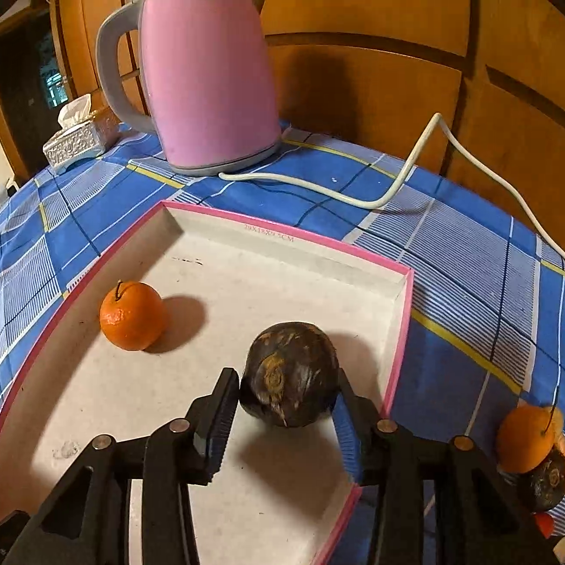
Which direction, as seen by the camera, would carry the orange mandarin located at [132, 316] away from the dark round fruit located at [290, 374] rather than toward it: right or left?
left

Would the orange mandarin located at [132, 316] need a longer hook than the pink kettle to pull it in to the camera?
no

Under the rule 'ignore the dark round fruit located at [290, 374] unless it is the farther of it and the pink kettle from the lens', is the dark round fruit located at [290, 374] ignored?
yes

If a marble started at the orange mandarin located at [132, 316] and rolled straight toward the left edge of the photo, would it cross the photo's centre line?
no

